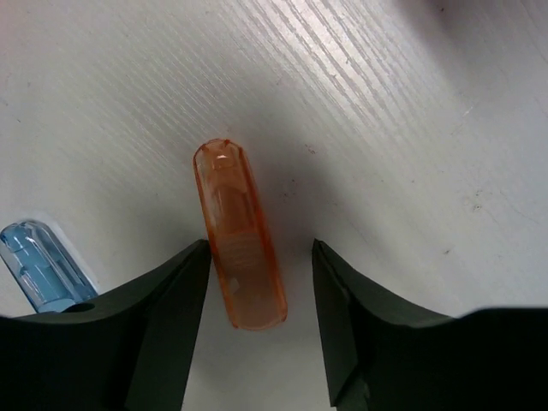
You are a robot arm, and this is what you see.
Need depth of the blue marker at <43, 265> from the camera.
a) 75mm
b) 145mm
b)
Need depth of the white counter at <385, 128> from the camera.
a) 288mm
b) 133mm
b)
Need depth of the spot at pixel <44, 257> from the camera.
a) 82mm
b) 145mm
b)
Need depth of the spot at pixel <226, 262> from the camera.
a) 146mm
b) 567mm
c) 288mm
a)
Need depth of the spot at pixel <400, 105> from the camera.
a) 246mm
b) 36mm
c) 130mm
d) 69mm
c)
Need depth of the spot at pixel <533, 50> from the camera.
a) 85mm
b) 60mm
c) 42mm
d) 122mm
d)
